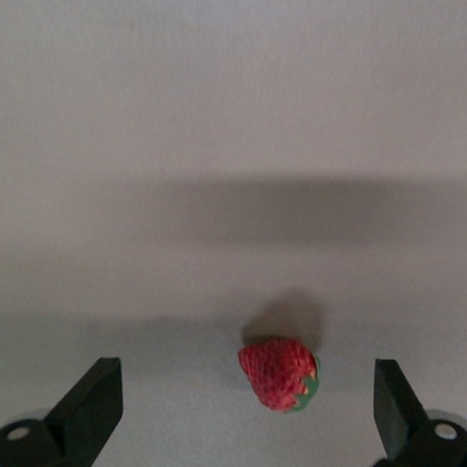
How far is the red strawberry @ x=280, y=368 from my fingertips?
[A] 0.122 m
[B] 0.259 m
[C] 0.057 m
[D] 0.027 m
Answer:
D
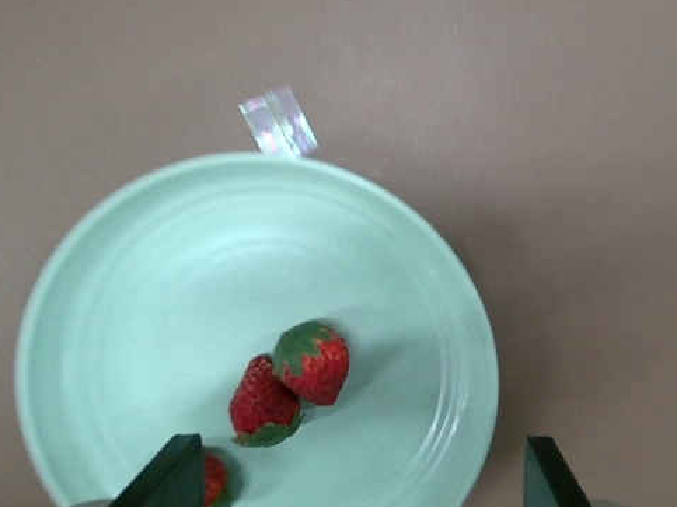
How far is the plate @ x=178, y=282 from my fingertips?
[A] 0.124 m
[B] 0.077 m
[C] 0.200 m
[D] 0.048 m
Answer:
A
